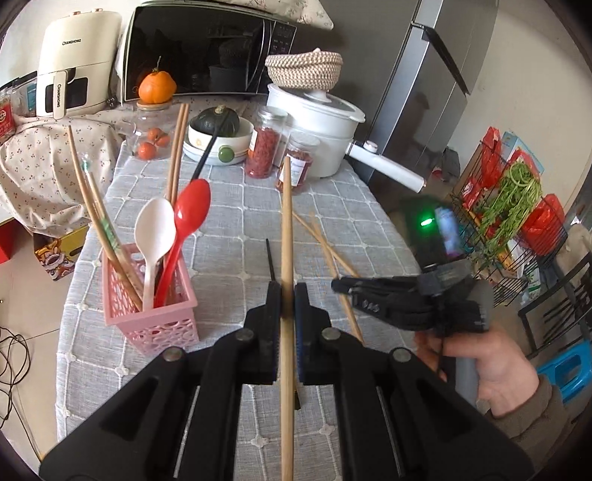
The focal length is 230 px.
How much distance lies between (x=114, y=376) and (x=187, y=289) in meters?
0.150

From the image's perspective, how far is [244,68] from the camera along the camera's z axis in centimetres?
49.0

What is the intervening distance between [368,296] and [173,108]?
0.523 m

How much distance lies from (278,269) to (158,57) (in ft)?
1.738

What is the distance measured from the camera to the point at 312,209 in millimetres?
446

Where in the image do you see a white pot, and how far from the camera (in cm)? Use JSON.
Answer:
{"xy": [316, 123], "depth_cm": 41.1}

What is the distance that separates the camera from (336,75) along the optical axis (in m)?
0.405

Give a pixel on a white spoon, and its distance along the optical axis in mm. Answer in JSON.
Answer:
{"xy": [154, 228], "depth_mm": 162}

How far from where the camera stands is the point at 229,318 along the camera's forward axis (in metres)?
0.252

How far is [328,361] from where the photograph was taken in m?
0.070

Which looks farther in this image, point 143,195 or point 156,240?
point 143,195

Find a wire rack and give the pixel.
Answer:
(502, 220)

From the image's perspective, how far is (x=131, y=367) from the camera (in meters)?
0.168

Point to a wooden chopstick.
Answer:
(285, 220)

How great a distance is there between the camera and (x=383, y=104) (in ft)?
1.789

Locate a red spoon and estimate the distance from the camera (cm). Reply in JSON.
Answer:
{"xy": [192, 209], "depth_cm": 15.8}

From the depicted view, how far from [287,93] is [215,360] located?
1.509 ft

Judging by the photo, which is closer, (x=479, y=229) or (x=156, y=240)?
(x=156, y=240)

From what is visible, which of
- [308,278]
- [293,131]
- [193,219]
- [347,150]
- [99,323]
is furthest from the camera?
[347,150]

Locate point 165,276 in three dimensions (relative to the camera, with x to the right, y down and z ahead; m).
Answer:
(-0.111, 0.032, 0.173)

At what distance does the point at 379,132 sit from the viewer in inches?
23.30

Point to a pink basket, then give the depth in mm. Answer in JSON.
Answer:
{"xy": [154, 325], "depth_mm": 152}

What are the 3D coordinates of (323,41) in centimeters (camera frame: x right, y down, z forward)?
(10.5, -69.0, 57.9)
